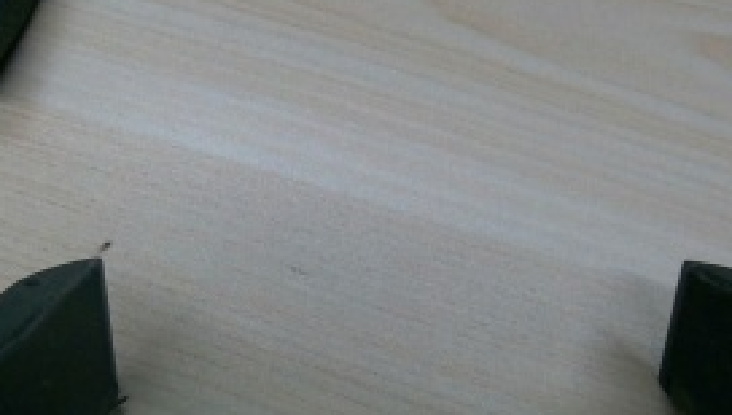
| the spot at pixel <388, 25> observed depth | 14.9 centimeters |
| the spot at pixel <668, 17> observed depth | 15.4 centimeters |
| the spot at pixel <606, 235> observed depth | 12.3 centimeters |
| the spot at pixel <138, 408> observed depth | 10.3 centimeters |
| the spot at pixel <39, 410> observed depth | 6.4 centimeters |
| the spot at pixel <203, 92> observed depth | 13.7 centimeters |
